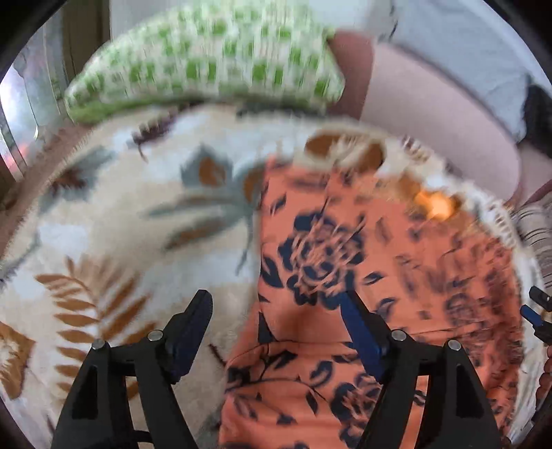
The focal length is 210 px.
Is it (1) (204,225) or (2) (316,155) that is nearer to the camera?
(1) (204,225)

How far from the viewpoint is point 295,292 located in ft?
0.458

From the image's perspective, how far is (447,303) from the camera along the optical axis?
154 millimetres

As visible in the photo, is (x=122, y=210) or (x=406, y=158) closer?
(x=122, y=210)

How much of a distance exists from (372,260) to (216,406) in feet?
0.532

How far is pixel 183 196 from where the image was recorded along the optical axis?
0.192 m

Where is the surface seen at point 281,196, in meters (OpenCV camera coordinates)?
(0.005, -0.035, 0.177)

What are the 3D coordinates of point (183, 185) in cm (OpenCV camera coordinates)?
(-9.5, -5.4, 20.0)

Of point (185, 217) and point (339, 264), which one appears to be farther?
point (185, 217)

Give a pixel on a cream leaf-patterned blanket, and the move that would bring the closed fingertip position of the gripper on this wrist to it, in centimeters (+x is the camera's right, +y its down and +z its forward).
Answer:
(120, 241), offset (-13.9, -3.1, 2.5)

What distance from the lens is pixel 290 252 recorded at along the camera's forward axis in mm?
153

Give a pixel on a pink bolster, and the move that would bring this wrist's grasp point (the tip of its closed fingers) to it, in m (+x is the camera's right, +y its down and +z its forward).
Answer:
(431,110), offset (0.360, -0.327, 0.192)

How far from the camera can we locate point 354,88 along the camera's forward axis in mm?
344

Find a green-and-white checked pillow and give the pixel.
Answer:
(206, 65)

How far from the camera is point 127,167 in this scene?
8.12 inches

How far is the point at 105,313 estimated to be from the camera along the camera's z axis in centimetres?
11.9

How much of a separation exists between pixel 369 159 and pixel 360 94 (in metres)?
0.197

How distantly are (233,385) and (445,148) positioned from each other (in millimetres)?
604

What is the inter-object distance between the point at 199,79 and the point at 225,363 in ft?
1.135

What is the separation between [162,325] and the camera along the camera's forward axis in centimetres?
12.8
